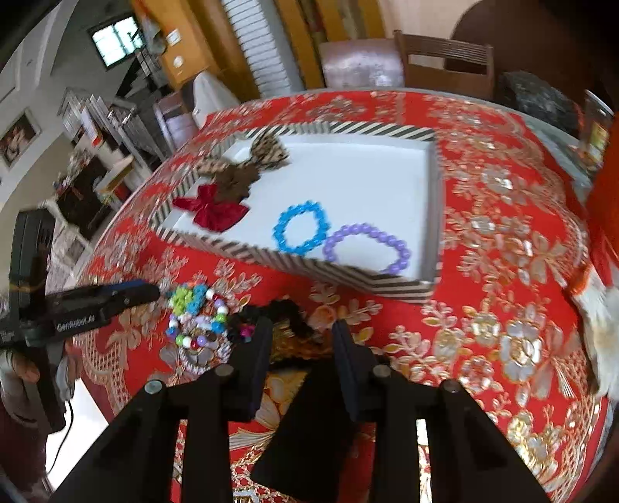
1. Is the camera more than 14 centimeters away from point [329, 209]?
Yes.
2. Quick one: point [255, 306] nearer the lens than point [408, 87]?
Yes.
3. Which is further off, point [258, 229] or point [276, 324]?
Point [258, 229].
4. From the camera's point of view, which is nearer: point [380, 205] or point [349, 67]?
Point [380, 205].
